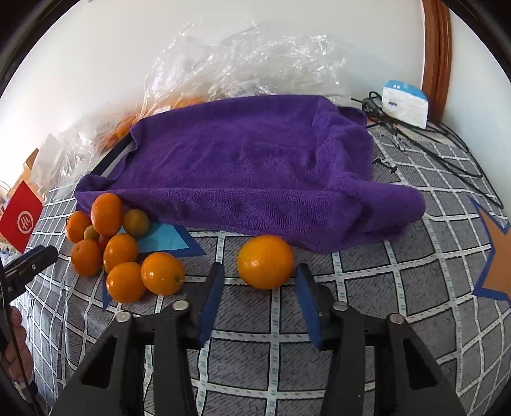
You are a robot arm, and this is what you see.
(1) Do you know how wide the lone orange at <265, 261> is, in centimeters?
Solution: Roughly 3.5 centimeters.
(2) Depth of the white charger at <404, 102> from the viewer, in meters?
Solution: Roughly 0.221 meters.
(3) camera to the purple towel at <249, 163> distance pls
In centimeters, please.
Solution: Roughly 19.7 centimeters.
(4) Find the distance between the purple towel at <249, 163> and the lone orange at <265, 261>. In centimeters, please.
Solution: Roughly 12.0 centimeters.
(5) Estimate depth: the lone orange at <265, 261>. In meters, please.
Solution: Roughly 0.108 meters.
